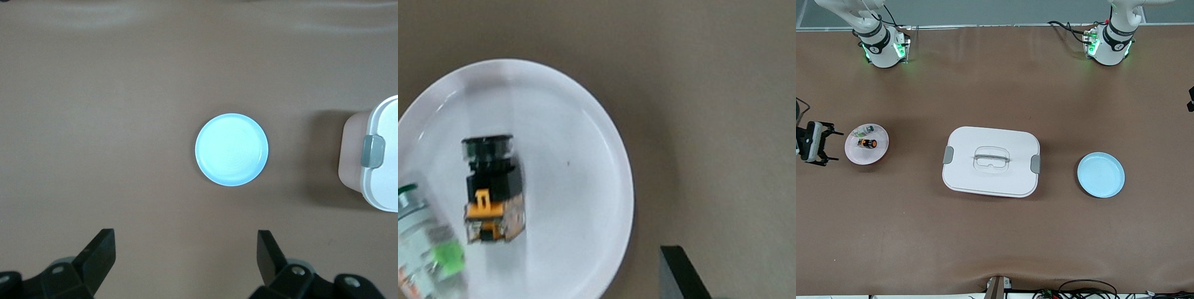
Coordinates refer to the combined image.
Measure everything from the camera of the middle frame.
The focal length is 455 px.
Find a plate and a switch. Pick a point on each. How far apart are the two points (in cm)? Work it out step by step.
Plate: pixel (589, 159), depth: about 30.2 cm
Switch: pixel (492, 194), depth: about 28.5 cm
Difference in the image plane: about 6.5 cm
Depth difference = 30.2 - 28.5 = 1.7 cm
Straight-line distance = sqrt(difference in the image plane^2 + depth difference^2) = sqrt(6.5^2 + 1.7^2) = 6.7 cm
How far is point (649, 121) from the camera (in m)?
0.301
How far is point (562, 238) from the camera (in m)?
0.298
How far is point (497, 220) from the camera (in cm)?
28.3
